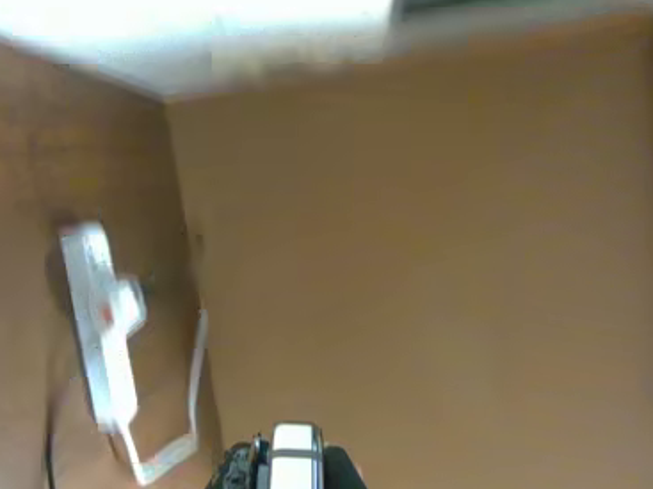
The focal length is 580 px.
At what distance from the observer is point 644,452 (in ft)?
3.092

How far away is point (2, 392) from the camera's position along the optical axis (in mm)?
451

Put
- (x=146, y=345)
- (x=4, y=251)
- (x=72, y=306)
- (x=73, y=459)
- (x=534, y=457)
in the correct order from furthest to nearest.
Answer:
(x=534, y=457) → (x=146, y=345) → (x=72, y=306) → (x=73, y=459) → (x=4, y=251)

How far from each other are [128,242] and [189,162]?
26.7 centimetres

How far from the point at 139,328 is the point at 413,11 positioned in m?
0.623

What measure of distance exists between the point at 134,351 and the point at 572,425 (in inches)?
27.83

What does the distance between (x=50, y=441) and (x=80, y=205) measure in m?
0.254

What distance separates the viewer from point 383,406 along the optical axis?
98.1cm

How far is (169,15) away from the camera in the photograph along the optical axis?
545mm

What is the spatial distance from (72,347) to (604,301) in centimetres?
78.0

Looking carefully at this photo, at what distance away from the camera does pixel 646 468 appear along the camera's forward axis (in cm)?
94.5

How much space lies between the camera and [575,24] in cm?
89.0

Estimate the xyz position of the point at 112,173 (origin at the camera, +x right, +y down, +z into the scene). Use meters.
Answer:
(-0.271, -0.090, 0.722)

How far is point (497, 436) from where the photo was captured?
3.172 feet

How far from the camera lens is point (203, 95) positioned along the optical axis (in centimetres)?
95.8

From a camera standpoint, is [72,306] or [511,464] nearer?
[72,306]

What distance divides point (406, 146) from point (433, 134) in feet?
0.148

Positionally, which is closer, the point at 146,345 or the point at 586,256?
the point at 146,345

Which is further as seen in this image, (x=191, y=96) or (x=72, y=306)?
(x=191, y=96)

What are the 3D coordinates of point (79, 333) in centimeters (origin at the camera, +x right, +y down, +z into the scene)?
(-25.7, 9.2, 58.2)

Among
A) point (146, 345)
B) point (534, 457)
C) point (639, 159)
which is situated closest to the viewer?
point (146, 345)

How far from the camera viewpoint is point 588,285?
0.925 m

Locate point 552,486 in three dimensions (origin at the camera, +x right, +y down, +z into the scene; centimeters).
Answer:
(37.8, 40.7, 96.6)
